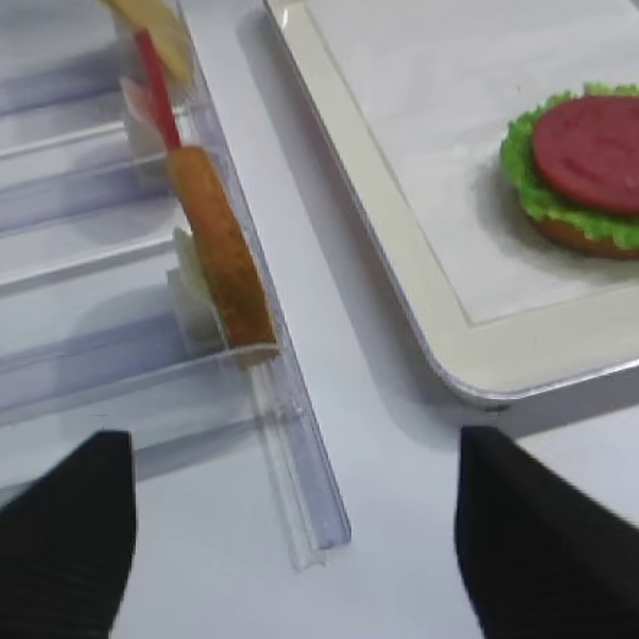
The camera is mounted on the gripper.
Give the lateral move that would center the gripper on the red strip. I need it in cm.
left 7.4 centimetres

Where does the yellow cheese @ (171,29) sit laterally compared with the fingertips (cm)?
left 7.2 centimetres

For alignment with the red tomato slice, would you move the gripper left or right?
right

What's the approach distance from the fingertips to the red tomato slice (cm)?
25.2 centimetres

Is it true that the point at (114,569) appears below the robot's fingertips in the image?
yes

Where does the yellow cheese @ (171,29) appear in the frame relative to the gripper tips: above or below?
above

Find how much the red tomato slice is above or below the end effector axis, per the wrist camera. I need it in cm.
up 1.5 centimetres

